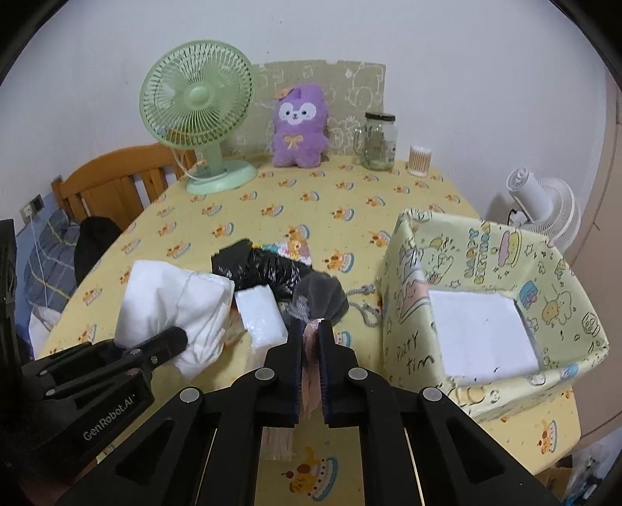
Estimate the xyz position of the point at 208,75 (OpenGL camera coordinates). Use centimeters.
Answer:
(-16.8, 32.2, -28.1)

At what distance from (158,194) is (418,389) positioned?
898 millimetres

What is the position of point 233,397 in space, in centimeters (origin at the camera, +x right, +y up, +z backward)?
(-2.4, -4.1, -6.6)

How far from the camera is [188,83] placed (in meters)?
0.275

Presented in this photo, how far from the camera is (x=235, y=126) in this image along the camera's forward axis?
15.44 inches

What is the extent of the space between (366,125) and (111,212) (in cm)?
102.9

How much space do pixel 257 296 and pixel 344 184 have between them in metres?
0.347

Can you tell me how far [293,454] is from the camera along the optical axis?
136mm

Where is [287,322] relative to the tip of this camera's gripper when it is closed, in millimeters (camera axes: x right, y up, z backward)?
(-19, -9, -62)

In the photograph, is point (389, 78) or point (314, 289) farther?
point (389, 78)

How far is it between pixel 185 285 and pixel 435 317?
22.2cm

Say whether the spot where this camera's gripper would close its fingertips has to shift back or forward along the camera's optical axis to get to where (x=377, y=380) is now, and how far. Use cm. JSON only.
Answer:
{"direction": "back", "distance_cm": 5.5}

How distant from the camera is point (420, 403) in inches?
2.49

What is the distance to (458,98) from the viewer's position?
0.447 m

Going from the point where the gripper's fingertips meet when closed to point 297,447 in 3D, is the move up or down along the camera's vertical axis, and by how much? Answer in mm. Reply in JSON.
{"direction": "down", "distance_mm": 97}

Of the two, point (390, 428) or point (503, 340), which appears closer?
point (390, 428)

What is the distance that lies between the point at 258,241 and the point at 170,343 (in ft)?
0.690

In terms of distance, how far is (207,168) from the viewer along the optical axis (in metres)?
0.495

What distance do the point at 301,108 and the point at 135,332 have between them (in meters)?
0.554

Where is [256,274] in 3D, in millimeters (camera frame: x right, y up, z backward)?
(-48, -7, -216)

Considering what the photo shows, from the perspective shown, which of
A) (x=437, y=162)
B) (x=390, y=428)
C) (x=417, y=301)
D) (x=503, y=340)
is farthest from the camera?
(x=437, y=162)

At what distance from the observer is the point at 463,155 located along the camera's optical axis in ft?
1.829

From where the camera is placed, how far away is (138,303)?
0.129 meters

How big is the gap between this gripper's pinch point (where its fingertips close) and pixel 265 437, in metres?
0.084

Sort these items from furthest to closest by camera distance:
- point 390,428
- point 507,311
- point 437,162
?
point 437,162 → point 507,311 → point 390,428

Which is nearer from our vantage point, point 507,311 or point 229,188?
point 507,311

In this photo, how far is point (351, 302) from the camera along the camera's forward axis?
0.242 m
